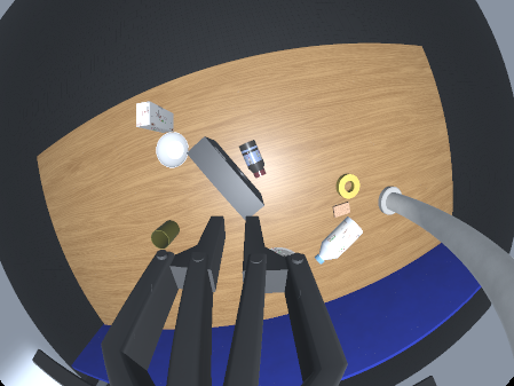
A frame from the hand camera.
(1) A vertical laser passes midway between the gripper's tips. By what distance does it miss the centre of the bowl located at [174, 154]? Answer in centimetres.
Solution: 20.0
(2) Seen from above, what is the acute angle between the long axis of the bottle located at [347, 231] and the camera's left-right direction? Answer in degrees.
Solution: 44
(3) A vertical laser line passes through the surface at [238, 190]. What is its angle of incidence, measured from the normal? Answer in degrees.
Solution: 0
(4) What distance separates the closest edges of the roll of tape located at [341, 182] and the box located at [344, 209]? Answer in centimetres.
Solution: 1.3
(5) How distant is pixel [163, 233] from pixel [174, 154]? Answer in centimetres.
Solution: 22.6
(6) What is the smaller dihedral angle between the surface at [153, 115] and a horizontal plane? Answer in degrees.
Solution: 88
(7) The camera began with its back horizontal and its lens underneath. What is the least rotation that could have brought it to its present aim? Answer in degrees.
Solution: 11
